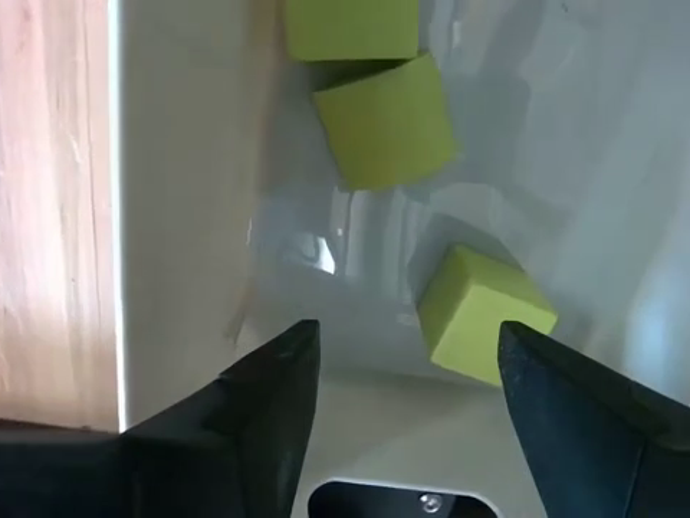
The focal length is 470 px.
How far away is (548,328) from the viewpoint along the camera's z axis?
0.136 m

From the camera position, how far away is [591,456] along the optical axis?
0.068m

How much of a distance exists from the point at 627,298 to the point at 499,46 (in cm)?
10.4

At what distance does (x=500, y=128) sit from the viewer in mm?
143

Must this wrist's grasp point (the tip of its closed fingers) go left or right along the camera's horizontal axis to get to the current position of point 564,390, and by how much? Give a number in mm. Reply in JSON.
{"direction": "right", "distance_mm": 19}

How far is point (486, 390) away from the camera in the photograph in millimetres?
180

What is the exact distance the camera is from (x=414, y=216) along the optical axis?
156 mm

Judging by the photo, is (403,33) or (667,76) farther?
(667,76)

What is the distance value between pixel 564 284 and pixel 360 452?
94mm

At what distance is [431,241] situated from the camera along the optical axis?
0.159 m

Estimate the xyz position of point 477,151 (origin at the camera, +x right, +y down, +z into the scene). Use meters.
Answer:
(0.042, -0.034, 0.146)

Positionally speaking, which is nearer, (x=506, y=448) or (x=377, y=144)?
(x=377, y=144)

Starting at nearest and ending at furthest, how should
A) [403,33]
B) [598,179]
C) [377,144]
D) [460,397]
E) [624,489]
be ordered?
[624,489] < [403,33] < [377,144] < [598,179] < [460,397]

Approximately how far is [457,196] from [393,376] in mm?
75

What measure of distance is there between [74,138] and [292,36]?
0.083 metres

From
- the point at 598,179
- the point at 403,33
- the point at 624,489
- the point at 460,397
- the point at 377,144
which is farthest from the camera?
the point at 460,397

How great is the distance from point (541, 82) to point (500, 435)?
118mm

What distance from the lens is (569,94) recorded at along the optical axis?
0.138 m

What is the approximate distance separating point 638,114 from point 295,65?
0.351ft

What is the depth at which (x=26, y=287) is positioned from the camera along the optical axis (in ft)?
0.554

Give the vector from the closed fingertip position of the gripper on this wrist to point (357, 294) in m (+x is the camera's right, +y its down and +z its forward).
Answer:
(-0.013, -0.007, 0.060)

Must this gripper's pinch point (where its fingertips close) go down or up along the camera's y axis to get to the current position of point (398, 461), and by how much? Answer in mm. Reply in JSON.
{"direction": "down", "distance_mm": 43}

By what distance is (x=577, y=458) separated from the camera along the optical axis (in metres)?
0.072

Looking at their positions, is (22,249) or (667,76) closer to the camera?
(667,76)

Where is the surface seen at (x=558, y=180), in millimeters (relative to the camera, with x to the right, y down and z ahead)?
(71, -26, 149)

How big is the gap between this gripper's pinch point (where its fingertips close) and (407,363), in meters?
0.076

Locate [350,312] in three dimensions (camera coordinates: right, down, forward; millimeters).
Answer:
(2, 20, 172)
